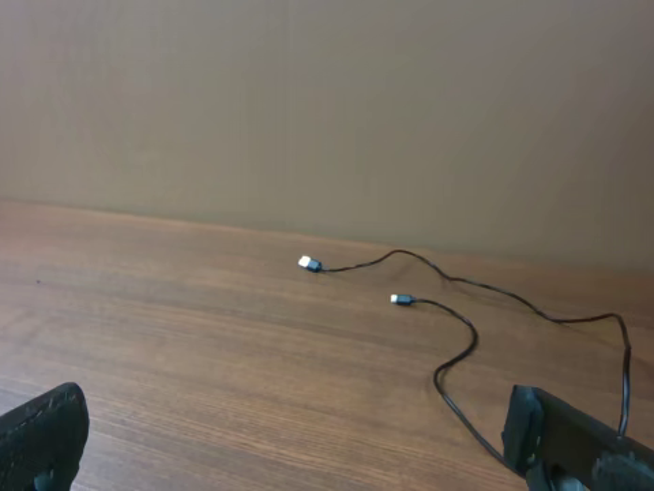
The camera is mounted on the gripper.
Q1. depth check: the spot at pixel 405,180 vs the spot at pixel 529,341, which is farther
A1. the spot at pixel 405,180

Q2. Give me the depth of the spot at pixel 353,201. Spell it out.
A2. six hundred thirty-seven millimetres

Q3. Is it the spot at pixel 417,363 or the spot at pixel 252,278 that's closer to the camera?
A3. the spot at pixel 417,363

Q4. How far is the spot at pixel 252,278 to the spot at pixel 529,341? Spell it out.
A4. three hundred seven millimetres

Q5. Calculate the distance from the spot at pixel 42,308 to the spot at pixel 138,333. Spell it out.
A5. one hundred twenty-eight millimetres

